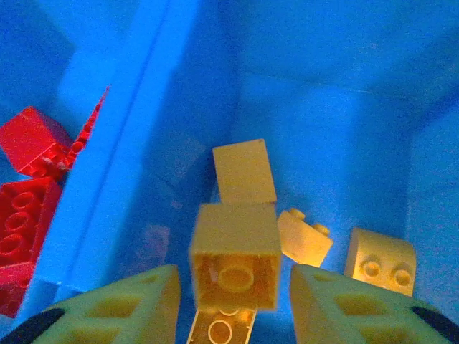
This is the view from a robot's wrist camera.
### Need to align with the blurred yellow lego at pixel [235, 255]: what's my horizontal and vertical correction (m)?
0.000 to the right, 0.010 up

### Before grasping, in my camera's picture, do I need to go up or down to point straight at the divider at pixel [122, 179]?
up

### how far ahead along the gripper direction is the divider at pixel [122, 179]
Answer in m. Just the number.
0.009

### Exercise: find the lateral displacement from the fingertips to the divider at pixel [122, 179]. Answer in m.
0.035 to the left

